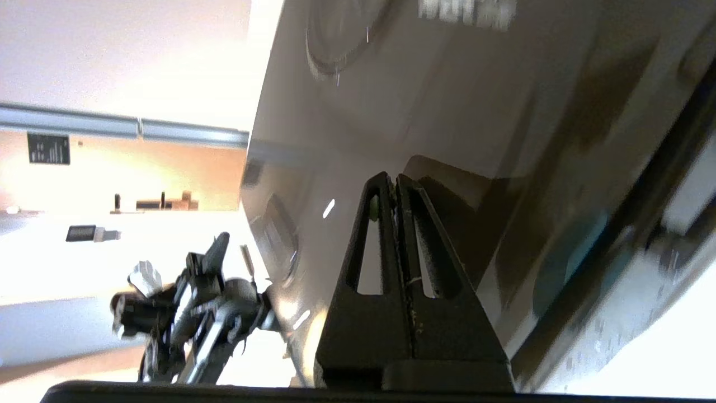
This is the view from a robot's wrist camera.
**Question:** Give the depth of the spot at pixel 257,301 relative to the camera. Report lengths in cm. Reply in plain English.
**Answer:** I'd estimate 64.3 centimeters.

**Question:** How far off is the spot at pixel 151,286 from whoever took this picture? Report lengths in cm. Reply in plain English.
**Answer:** That's 59.1 centimeters.

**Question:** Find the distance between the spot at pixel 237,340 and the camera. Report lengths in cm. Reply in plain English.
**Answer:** Close to 65.1 centimeters.

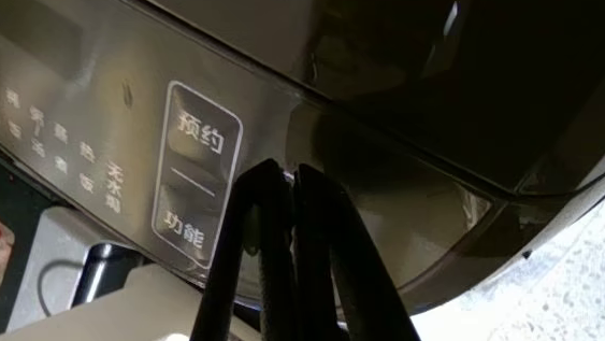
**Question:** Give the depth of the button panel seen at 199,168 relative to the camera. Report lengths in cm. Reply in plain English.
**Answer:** I'd estimate 15.5 centimeters.

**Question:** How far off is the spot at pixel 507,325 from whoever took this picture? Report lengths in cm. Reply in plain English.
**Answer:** That's 36.0 centimeters.

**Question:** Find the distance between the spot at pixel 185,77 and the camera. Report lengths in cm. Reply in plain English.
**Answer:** Close to 14.3 centimeters.

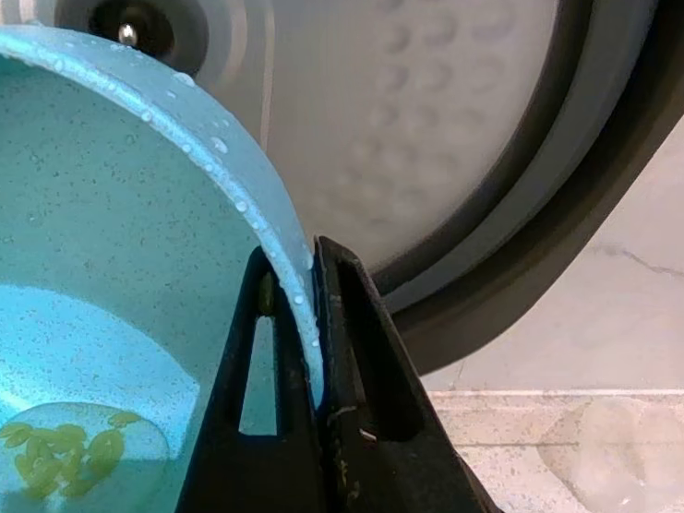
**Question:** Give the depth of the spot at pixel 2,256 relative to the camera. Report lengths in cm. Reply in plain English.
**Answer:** I'd estimate 16.1 centimeters.

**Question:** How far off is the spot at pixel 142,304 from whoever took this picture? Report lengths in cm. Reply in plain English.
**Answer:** That's 17.0 centimeters.

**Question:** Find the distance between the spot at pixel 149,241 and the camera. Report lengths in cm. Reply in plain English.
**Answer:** Close to 15.9 centimeters.

